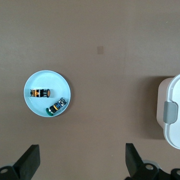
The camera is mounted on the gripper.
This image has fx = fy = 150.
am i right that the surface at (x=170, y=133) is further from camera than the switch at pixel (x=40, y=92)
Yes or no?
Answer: No
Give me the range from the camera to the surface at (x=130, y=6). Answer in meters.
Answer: 0.530 m
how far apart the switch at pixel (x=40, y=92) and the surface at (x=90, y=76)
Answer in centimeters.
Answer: 19.9 cm
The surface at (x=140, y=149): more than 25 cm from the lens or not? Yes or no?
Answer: Yes
